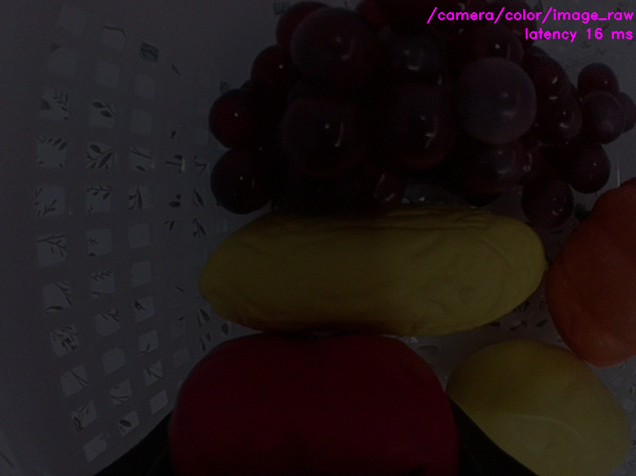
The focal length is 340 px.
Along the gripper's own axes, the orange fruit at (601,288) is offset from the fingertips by 9.2cm to the right, 3.6cm up and 0.4cm forward.
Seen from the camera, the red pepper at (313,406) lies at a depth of 6.2cm.
